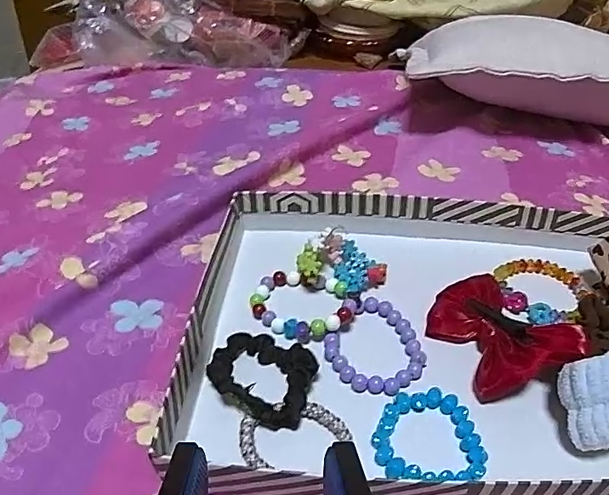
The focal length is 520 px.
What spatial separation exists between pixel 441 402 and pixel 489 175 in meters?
0.287

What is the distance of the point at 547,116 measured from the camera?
61.4 cm

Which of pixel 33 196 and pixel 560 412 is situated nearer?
pixel 560 412

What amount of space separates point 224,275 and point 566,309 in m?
0.245

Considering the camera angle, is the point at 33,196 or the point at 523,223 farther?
the point at 33,196

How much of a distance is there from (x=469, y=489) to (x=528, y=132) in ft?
1.602

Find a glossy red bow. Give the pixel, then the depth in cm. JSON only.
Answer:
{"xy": [506, 339], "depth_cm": 29.3}

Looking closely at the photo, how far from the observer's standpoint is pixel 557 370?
29.7 centimetres

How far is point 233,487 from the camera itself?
229 mm

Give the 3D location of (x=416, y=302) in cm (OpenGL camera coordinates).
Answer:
(7.6, -3.6, -34.7)

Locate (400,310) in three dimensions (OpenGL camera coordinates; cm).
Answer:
(6.4, -4.1, -34.2)

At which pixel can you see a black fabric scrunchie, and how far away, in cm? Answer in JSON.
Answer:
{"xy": [264, 378], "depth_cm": 29.9}

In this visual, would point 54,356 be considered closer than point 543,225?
Yes

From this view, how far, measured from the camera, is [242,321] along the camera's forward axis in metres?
0.335

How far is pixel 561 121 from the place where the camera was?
0.608 metres

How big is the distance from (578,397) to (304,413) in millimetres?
150

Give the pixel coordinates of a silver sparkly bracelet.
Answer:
(327, 422)

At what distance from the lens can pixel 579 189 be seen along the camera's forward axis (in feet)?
1.581

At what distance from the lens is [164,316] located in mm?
345

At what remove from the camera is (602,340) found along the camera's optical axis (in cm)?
29.3
